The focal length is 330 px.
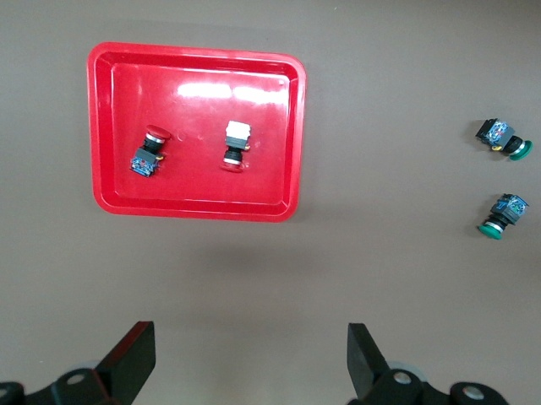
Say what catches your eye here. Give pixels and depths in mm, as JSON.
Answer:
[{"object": "red tray", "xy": [195, 180], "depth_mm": 556}]

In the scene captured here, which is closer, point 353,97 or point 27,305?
point 353,97

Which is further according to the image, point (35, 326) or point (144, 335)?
point (35, 326)

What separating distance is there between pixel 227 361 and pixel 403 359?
13.55 inches

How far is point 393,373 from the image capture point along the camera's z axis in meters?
0.108

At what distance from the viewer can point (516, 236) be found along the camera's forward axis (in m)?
0.594

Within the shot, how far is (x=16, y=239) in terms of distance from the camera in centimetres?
56.7

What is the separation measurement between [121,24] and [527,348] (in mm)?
940

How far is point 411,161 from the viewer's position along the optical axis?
0.560 meters

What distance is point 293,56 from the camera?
0.493 metres

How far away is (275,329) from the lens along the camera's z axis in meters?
0.617

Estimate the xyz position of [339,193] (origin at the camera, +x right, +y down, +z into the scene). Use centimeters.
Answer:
(11.5, -2.2, 56.8)

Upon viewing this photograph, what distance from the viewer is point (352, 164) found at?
0.559m

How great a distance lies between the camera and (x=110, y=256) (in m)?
0.578

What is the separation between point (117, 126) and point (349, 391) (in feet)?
2.160

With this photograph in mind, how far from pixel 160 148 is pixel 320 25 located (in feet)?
1.050

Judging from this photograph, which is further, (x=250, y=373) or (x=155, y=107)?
(x=250, y=373)

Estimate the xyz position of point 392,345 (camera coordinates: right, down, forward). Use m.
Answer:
(0.232, 0.271, 0.632)
